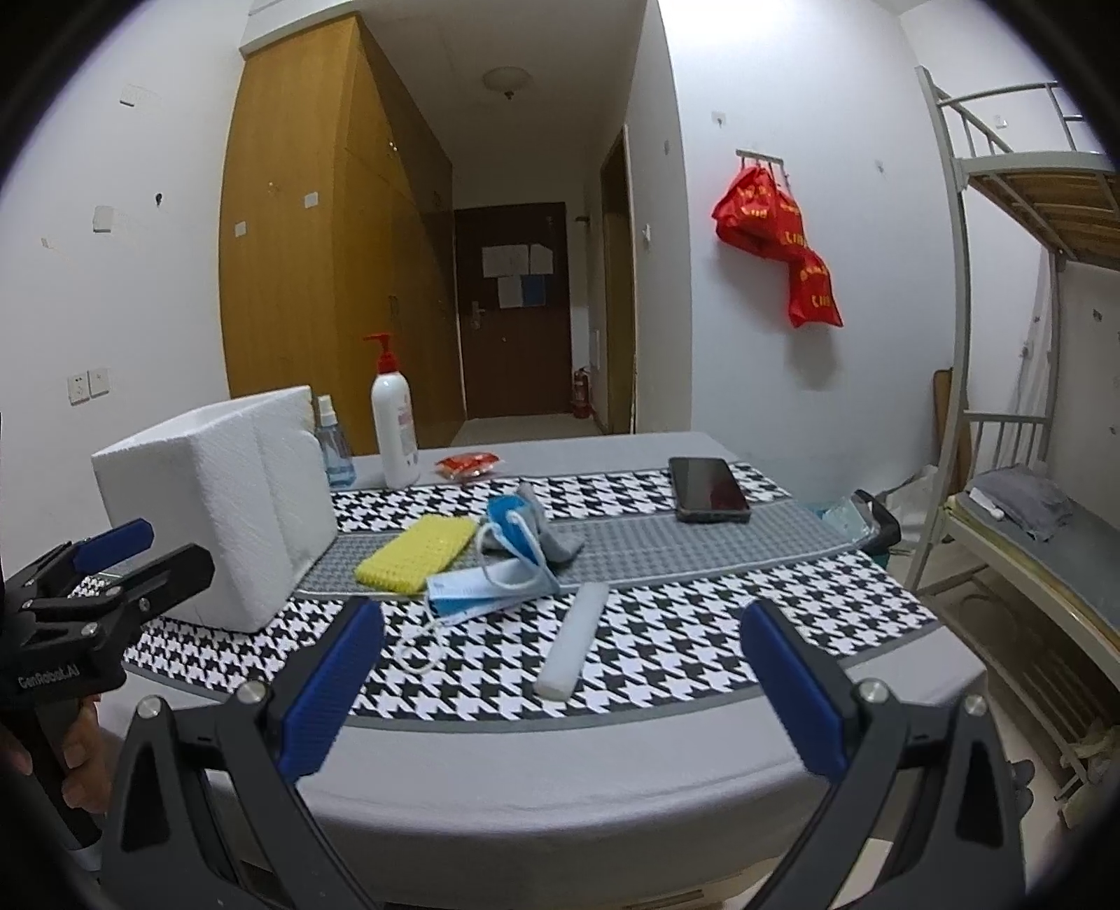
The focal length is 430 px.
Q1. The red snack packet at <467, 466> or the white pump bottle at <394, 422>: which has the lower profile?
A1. It's the red snack packet.

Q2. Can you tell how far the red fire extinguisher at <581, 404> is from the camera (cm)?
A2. Roughly 386.8 cm.

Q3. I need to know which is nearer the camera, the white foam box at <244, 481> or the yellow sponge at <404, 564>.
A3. That's the white foam box.

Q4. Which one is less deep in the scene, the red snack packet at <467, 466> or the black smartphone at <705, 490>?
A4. Looks like the black smartphone.

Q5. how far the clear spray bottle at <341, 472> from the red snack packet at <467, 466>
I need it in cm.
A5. My estimate is 19.2 cm.

